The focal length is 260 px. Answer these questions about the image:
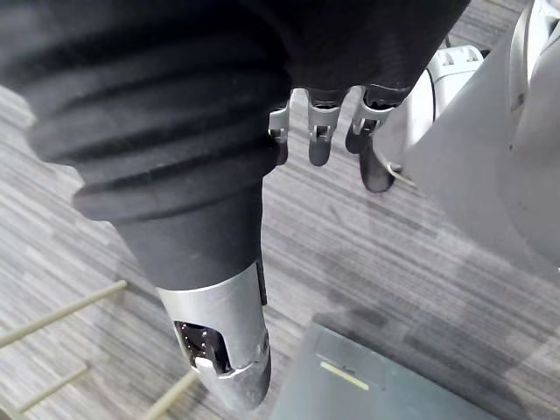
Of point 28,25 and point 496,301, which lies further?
point 496,301

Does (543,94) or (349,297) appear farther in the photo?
(349,297)

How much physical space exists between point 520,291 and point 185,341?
657mm

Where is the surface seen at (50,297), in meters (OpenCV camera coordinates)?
(-0.784, 0.272, 0.932)

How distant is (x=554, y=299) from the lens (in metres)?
0.485

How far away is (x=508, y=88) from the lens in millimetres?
127

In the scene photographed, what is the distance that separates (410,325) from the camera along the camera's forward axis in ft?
1.882

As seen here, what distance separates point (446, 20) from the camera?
71 mm

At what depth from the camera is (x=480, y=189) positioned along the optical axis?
16.5 cm

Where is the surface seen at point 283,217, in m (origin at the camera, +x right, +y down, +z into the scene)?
(0.025, -0.007, 0.626)

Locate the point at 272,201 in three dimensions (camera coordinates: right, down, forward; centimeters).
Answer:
(0.0, -4.4, 62.8)

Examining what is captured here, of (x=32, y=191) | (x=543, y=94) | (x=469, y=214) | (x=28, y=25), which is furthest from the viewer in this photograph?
(x=32, y=191)

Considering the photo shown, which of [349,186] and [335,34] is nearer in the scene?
[335,34]

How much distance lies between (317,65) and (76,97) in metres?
0.063

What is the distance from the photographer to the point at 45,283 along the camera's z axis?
36.57 inches

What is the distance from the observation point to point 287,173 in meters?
0.606

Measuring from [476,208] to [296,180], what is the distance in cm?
44.1

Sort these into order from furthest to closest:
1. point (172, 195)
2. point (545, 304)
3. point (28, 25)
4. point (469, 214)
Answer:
point (545, 304) → point (469, 214) → point (172, 195) → point (28, 25)

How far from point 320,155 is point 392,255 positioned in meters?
0.438

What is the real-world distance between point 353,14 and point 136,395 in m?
1.133

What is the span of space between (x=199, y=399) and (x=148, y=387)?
0.185 m

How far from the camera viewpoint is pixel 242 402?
100 millimetres

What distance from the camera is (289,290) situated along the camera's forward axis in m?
0.650
